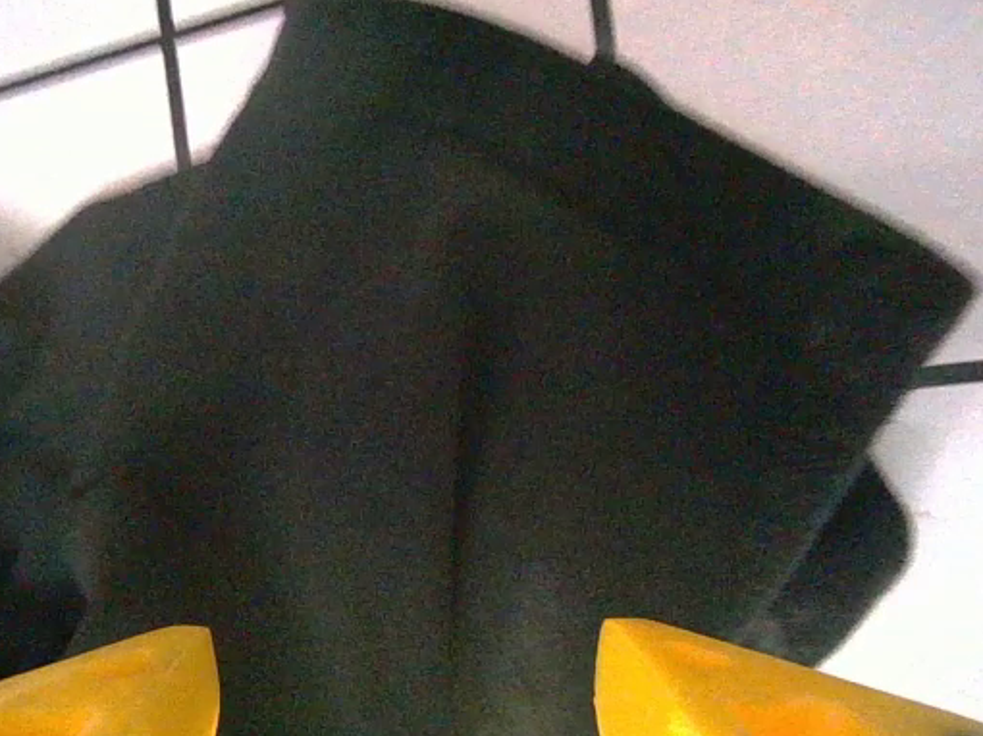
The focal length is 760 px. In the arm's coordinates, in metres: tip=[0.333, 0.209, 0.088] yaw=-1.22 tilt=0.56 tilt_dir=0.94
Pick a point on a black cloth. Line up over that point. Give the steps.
Black cloth: at (448, 413)
Spot straight below the gripper: (508, 550)
Offset right in the picture ≈ -0.011 m
Offset up in the picture ≈ 0.028 m
Picture right, in the arm's axes = (cos(yaw), sin(yaw)) = (cos(-1.22), sin(-1.22)) = (0.344, -0.939)
Picture up, in the arm's axes = (-sin(yaw), cos(yaw)) = (0.939, 0.344)
Move = offset right * picture right + offset up * picture up = -0.011 * (0.344, -0.939) + 0.028 * (0.939, 0.344) = (0.023, 0.020) m
Target = tip + move = (0.333, 0.209) + (0.023, 0.020) = (0.356, 0.229) m
Distance to move = sqrt(0.023^2 + 0.020^2) = 0.030 m
Lined up already (within 0.02 m)? 0.030 >= 0.02, so no
